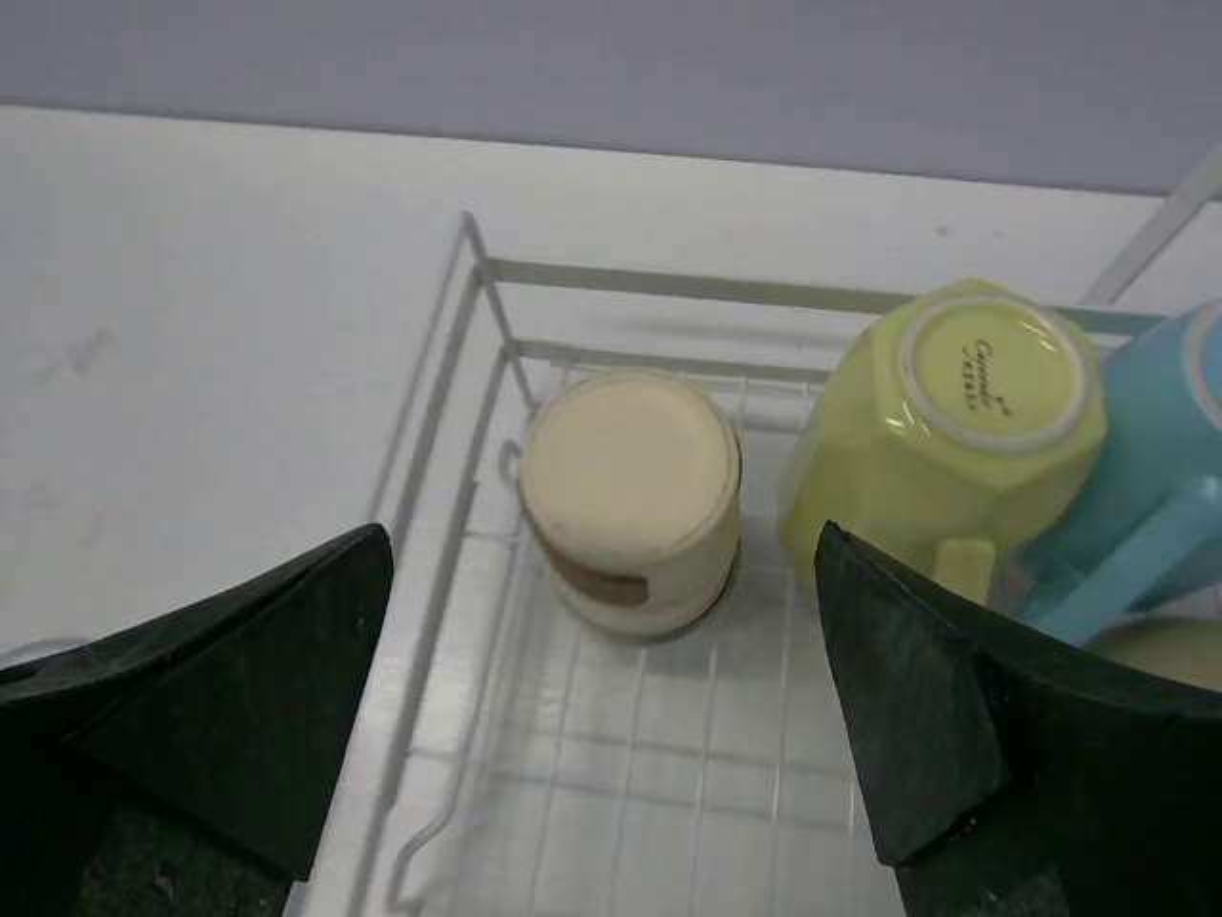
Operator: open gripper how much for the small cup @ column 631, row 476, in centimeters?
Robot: 6.2
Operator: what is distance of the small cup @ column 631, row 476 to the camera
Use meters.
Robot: 0.213
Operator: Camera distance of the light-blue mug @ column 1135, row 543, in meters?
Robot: 0.212
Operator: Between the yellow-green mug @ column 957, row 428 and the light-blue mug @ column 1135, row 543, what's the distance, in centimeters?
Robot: 7.4
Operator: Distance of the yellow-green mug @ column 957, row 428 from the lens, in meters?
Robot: 0.186
